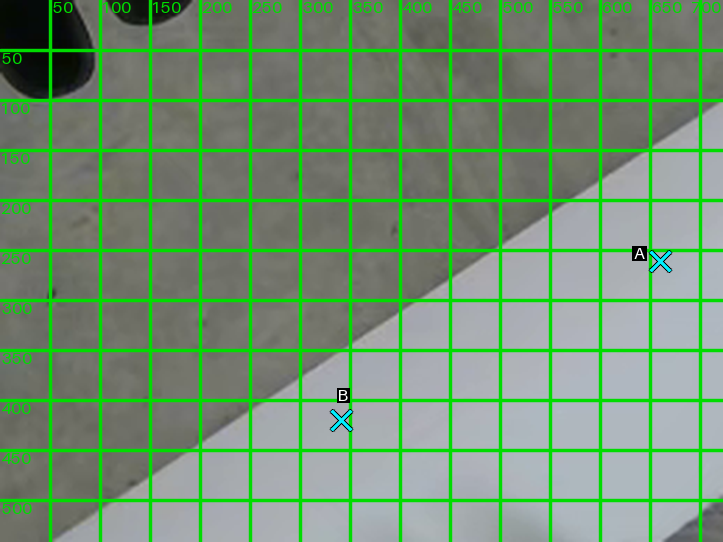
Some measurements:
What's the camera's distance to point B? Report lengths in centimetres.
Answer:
47.7 cm
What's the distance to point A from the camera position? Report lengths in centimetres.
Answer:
47.9 cm
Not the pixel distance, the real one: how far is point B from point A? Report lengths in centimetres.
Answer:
15.7 cm
